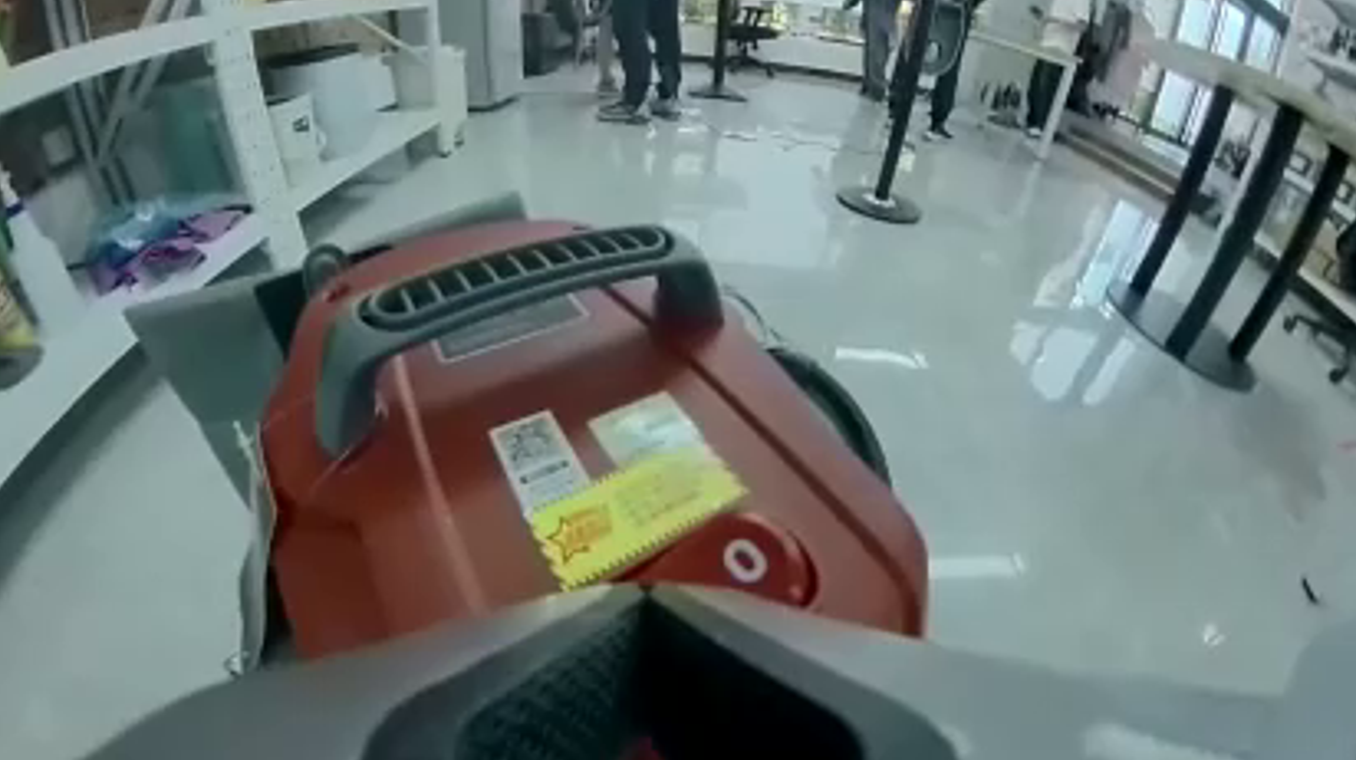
- To grasp the yellow label at (626, 514), what opening width is needed? [centimeters] Tell me briefly.
- Edge to edge, the yellow label at (626, 514) spans 2.2 cm.
- How long do you think the yellow label at (626, 514) is? [centimeters] Use a full sentence.
- Lengthwise, the yellow label at (626, 514) comes in at around 5.4 cm.
- Based on this photo, what's the distance between the black carry handle at (399, 317) and the yellow label at (626, 514)? [centimeters] Use a full sentence.
- In the real scene, the black carry handle at (399, 317) and the yellow label at (626, 514) are separated by 7.7 cm, point to point.
